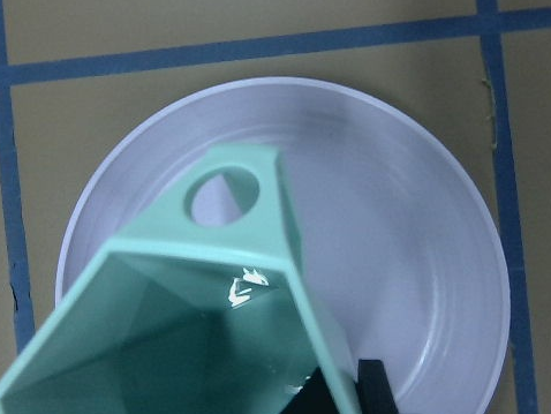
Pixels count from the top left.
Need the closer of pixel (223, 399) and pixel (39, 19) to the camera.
pixel (223, 399)

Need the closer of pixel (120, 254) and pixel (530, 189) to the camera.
pixel (120, 254)

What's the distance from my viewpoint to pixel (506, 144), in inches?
9.8 inches

